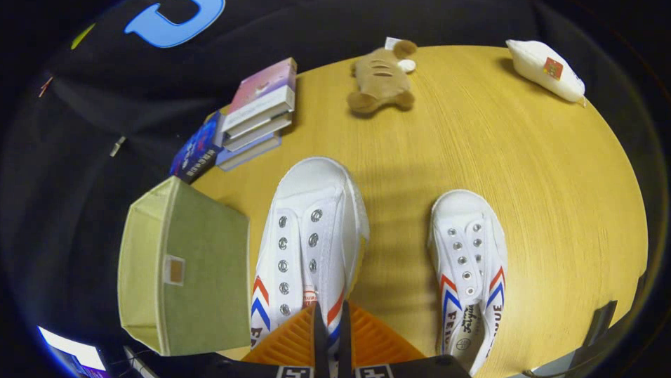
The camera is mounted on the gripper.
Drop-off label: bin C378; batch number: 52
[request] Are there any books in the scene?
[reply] Yes, there are.
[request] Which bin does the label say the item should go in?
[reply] The item should go in bin C378.
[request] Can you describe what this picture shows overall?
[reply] A gripper with orange fingers reaches over a wooden surface toward a pair of white lace-up style shoes with red and blue stripes. Around them are a pale green fabric box, some books, a brown plush toy and a white item with a red patch. Black cloth surrounds part of the scene.
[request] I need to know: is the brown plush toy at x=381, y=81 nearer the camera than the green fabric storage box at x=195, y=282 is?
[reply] no
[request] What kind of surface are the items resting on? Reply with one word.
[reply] Table
